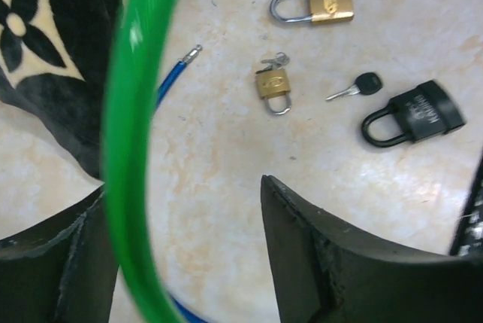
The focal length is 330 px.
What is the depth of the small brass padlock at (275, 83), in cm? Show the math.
True size ≈ 3.8 cm
Opposite edges: (256, 84), (288, 83)
Apparent size = √((288 − 256)² + (84 − 83)²) = 32 px
Distance from the camera = focal length × true size / apparent size = 330 × 3.8 / 32 = 39.2 cm
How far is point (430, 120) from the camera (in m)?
0.323
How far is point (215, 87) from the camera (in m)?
0.422
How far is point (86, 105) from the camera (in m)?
0.368
